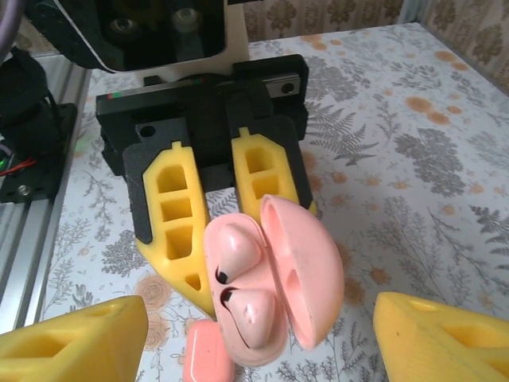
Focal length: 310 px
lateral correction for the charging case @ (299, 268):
Right.
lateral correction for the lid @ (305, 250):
Right.
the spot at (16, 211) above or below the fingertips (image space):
Above.
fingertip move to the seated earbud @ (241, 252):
6 millimetres left, 15 millimetres up and 8 millimetres forward.
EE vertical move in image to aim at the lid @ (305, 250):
Up.
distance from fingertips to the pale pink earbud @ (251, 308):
7 millimetres.
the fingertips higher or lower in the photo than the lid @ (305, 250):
Lower.
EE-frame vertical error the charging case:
17 millimetres up.
